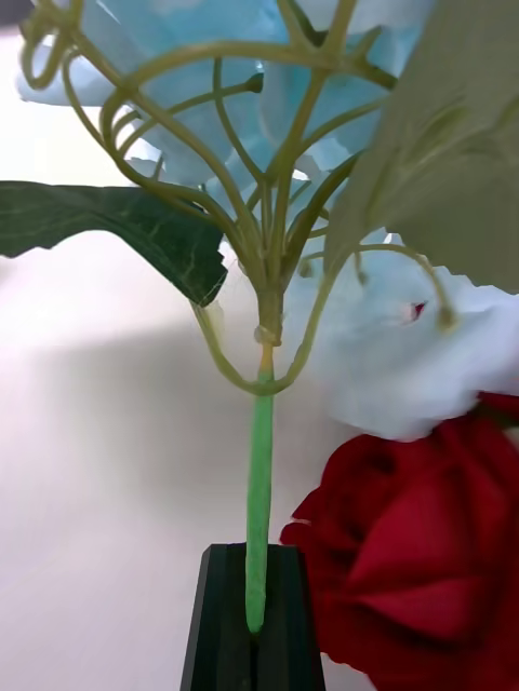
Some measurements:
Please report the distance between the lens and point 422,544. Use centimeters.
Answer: 10.4 centimeters.
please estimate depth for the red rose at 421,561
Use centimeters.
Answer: 10.4 centimeters.
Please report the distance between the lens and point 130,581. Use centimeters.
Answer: 15.7 centimeters.
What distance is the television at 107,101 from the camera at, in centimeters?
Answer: Not in this picture.
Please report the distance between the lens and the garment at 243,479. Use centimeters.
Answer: Garment not visible.
